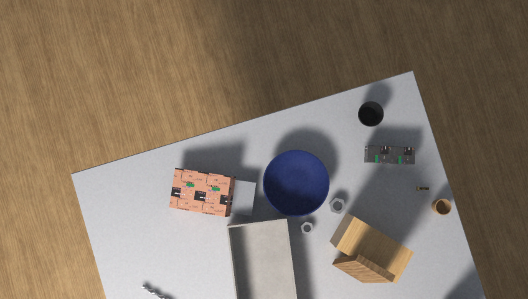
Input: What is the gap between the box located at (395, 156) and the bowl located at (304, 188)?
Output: approx. 88 millimeters
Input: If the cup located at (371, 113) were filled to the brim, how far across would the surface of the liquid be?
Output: approx. 52 millimeters
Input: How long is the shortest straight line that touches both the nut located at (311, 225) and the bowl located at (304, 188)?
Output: approx. 26 millimeters
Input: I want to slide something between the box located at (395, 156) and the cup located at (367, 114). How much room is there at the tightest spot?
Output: approx. 40 millimeters
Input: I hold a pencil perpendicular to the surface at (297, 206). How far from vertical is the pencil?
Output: approx. 43°
